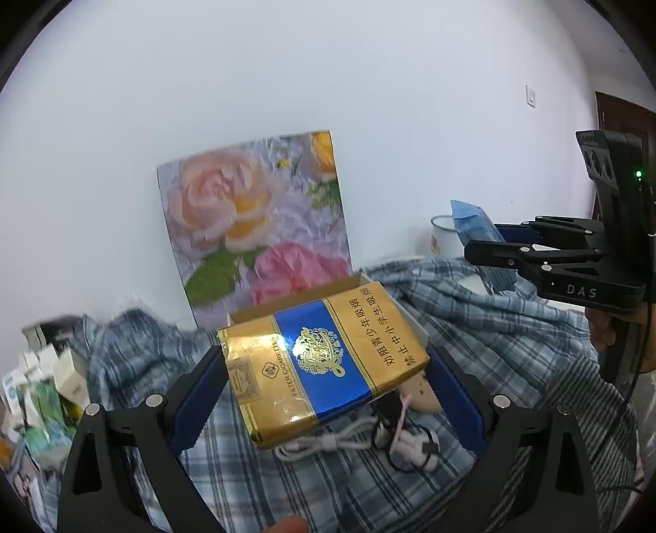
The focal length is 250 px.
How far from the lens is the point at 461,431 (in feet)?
0.224

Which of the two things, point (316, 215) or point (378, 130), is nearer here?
point (316, 215)

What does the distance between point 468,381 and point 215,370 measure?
0.099 meters

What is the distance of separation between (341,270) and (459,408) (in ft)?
1.247

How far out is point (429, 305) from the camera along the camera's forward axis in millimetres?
387

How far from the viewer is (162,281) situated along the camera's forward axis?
15.42 inches

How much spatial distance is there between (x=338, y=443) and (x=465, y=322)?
26.7cm

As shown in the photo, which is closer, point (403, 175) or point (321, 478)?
point (321, 478)

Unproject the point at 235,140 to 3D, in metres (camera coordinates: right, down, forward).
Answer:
(-0.151, -0.221, 0.351)

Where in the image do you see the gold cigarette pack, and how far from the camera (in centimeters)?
(324, 361), 9.9 centimeters

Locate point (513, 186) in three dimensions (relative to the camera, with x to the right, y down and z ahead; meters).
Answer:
(0.689, -0.331, 0.710)

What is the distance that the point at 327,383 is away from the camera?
0.093 metres

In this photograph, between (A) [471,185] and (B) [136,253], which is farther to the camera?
(A) [471,185]

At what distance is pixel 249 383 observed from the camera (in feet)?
0.293

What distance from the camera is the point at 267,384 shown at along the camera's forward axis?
3.54 inches

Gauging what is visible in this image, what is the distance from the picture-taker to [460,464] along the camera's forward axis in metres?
0.178

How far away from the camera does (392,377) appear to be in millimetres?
96

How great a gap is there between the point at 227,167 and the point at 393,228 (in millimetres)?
382
